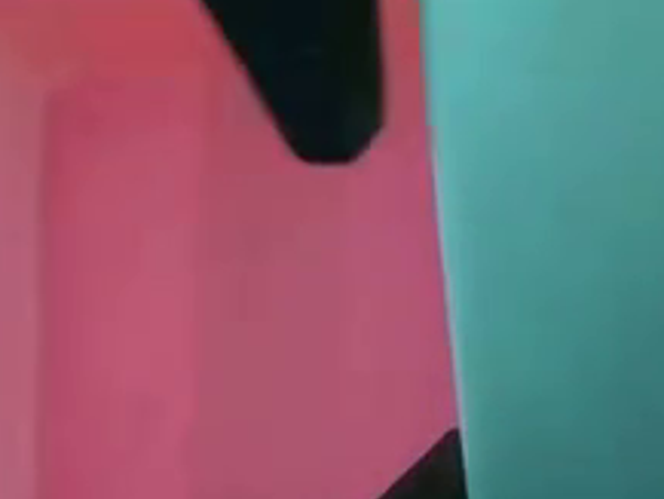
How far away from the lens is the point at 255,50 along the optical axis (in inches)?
2.78

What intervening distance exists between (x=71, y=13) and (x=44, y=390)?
120 millimetres

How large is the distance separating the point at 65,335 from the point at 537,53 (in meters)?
0.285

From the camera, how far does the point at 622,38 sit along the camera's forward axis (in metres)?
0.063

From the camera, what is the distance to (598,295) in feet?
0.230

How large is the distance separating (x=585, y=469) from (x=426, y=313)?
0.222 meters

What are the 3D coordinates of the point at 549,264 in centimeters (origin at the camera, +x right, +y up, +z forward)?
(1.6, -0.1, 7.0)

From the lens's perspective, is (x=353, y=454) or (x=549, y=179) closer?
(x=549, y=179)

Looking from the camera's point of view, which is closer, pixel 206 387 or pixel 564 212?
pixel 564 212

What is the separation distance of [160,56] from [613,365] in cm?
25.8

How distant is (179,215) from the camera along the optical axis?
32.1 centimetres

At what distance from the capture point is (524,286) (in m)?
0.071

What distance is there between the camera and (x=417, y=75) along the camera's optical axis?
301mm

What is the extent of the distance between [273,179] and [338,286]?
3.8cm

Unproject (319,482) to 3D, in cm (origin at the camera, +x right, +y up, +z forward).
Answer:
(-0.3, -7.1, 30.7)

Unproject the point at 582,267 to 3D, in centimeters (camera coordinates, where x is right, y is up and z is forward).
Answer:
(1.8, -0.1, 7.0)

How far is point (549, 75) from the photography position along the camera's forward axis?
6.5 centimetres

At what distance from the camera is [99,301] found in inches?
12.90

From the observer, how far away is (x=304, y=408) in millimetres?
309

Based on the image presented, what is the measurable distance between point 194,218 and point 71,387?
0.066m
